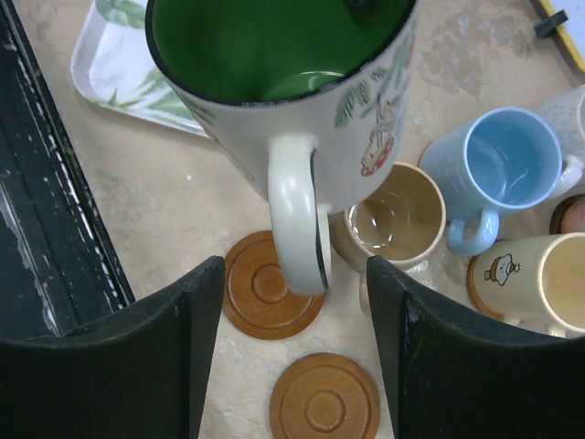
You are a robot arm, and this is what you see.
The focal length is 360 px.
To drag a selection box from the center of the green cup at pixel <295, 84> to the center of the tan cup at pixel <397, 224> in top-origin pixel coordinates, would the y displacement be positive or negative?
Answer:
Positive
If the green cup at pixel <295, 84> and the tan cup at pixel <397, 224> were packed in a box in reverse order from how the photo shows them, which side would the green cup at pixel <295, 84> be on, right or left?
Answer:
Right
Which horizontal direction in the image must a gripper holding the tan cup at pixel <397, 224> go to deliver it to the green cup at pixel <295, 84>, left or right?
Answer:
Left
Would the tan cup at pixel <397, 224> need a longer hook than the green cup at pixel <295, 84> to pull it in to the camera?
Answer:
Yes
